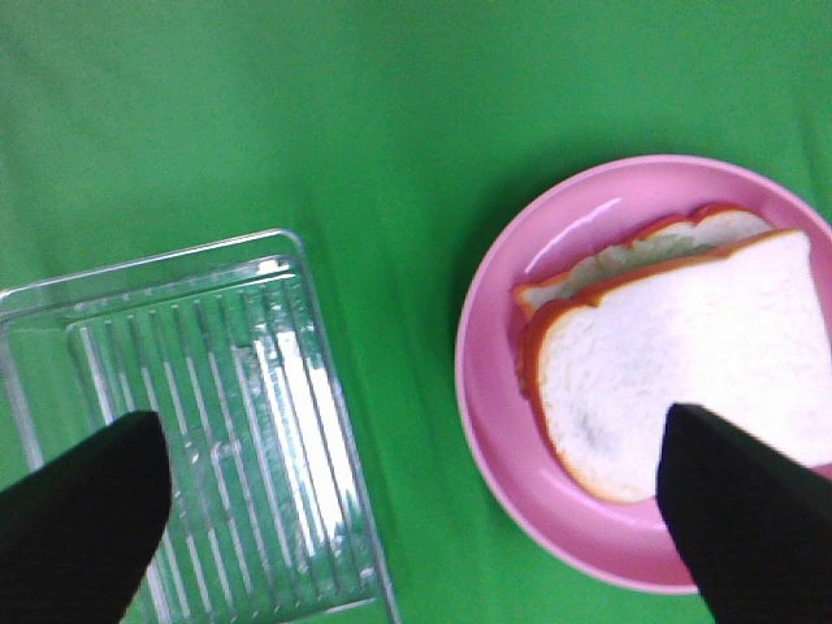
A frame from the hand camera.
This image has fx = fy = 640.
(1) Looking at the gripper, is the pink plate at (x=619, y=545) off to its left or its right?
Solution: right
(2) What distance along the pointing axis separates the jaws from the green cloth at (x=388, y=130) in millimeters?
Solution: 233
(3) The green cloth at (x=388, y=130) sideways from the fingers: how far in millimeters? Count right as positive.
Solution: -10
(4) Along the approach vector, what's the offset from the TCP to the pink plate in millimeters?
Solution: 148
(5) Q: Based on the wrist camera image, which vertical direction must the end effector shift to point directly at the green cloth at (x=388, y=130)?
Solution: up
